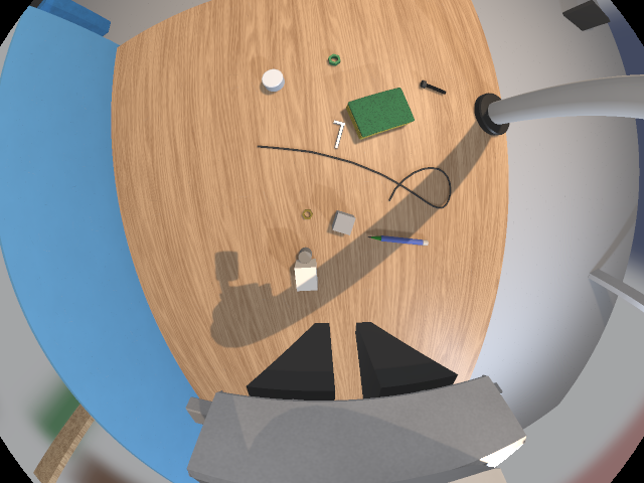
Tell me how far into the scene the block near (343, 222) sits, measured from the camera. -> 37.8 cm
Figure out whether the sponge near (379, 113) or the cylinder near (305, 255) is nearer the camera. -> the sponge
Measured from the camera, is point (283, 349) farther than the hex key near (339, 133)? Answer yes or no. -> yes
